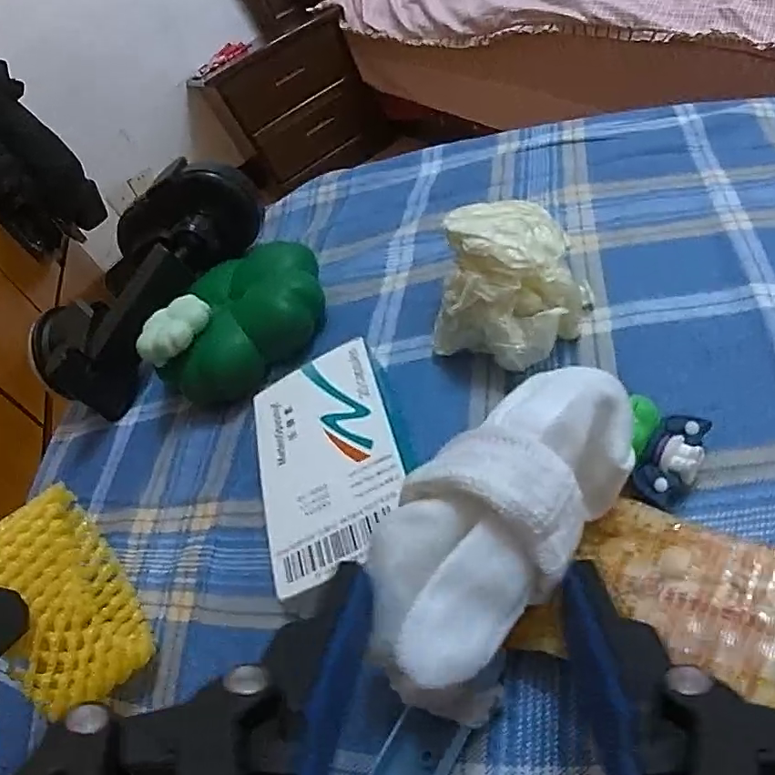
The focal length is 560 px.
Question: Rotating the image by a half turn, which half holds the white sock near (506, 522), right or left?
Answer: Left.

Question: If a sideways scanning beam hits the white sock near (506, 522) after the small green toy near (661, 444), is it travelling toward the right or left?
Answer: Left.

